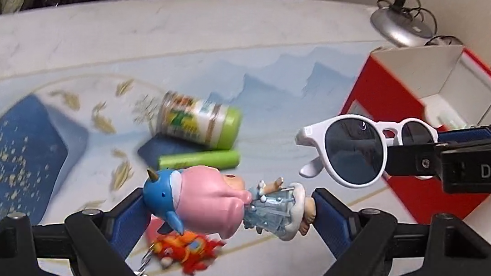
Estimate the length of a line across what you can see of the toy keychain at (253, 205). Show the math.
True span ≈ 6.7 cm
Edges: (143, 196), (314, 211)
Span in the image = √((314 − 143)² + (211 − 196)²) = 172 px
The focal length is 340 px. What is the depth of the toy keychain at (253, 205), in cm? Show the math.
Distance = focal length × true span ÷ span in the image = 340 × 6.7 ÷ 172 = 13.2 cm
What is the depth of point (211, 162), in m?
0.330
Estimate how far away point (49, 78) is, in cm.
39.0
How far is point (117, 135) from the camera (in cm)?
34.8
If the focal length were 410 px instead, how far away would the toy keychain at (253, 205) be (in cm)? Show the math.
Distance = focal length × true span ÷ span in the image = 410 × 6.7 ÷ 172 = 16.0 cm
